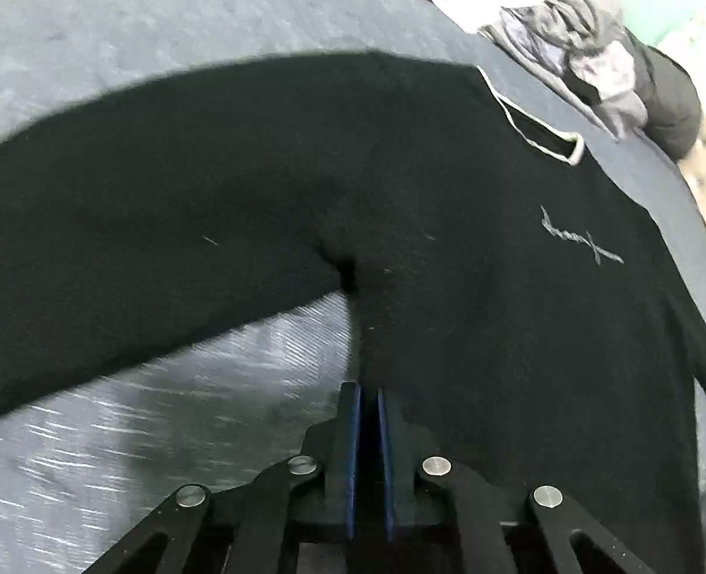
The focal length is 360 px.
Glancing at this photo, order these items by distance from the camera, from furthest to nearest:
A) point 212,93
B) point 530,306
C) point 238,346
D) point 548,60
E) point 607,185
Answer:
point 548,60 → point 607,185 → point 530,306 → point 212,93 → point 238,346

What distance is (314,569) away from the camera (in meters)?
0.10

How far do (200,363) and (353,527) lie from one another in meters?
0.08

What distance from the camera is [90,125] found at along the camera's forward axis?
0.12m

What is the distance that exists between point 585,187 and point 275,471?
0.38m

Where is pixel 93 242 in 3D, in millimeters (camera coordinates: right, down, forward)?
(-92, -17, 104)

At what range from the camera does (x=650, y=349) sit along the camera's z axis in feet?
0.80

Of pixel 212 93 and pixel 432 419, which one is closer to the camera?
pixel 432 419

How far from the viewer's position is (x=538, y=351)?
17.2cm

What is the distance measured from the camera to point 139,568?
4.3 centimetres

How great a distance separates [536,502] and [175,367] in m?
0.12

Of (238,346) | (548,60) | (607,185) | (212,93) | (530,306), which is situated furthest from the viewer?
(548,60)

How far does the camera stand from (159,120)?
0.13m

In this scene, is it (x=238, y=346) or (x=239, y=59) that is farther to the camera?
(x=239, y=59)

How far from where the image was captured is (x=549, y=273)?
0.687 feet

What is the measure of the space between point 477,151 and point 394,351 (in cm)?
16.2

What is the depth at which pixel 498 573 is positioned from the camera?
1.61 inches

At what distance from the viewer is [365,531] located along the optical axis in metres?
0.11

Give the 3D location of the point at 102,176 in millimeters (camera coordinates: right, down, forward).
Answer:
(-99, -44, 113)

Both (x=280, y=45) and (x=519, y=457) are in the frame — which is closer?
(x=519, y=457)

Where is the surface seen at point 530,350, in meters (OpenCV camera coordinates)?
(0.092, 0.032, 0.170)

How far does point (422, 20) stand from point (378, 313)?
0.42 metres

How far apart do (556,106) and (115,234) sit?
568mm
